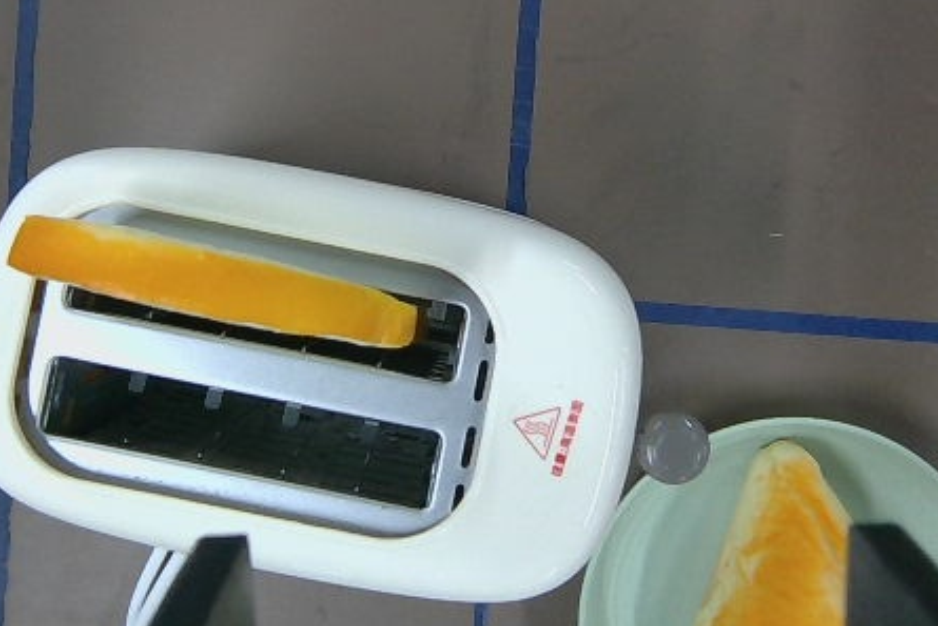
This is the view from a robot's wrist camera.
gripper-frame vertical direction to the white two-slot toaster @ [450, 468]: down
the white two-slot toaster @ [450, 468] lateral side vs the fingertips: left
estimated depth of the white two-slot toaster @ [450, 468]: 12.4 in
